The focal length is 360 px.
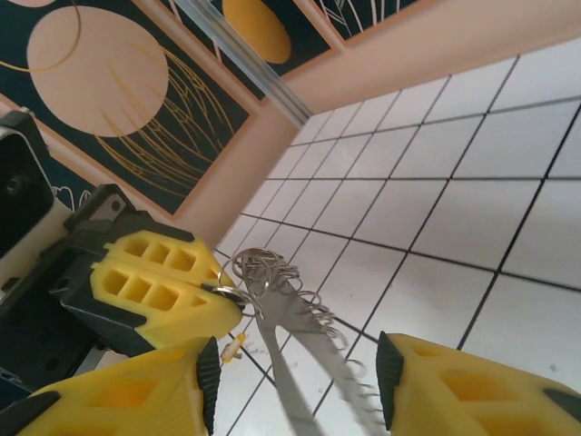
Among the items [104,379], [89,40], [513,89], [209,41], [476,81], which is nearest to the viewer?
[104,379]

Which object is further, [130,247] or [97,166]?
[97,166]

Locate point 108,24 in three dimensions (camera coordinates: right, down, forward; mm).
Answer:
(-367, -399, 718)

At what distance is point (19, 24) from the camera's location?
2.135ft

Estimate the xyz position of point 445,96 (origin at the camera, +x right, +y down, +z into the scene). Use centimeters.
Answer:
(22.4, -18.0, 51.5)

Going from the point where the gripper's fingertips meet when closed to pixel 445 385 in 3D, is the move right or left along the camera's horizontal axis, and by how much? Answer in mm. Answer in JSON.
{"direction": "right", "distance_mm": 26}

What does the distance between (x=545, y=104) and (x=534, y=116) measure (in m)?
0.018

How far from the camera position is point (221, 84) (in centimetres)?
83.7

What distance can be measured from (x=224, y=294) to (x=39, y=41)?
77.3 cm

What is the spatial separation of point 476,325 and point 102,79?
78.3 cm

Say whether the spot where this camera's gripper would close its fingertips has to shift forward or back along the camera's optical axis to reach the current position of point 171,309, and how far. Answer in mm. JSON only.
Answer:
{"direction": "forward", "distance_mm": 52}

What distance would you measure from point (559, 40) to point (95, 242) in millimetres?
524

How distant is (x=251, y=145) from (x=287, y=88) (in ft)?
0.545

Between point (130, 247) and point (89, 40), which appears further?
point (89, 40)

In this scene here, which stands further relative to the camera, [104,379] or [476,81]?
[476,81]

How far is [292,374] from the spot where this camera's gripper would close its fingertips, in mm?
336

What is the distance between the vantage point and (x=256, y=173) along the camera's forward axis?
35.16 inches

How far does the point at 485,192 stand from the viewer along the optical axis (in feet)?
1.182

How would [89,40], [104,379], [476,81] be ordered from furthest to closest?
[89,40] > [476,81] > [104,379]

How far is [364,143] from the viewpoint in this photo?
0.605m

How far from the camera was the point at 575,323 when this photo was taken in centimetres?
23.9

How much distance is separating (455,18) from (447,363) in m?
0.549

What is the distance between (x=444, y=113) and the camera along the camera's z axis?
1.619ft

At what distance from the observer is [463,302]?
1.006 feet

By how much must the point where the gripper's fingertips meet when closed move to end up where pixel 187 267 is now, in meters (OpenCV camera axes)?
(-0.049, -0.013, 0.072)

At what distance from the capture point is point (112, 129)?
741mm

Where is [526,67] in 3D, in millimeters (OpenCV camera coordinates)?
(284, -185, 427)
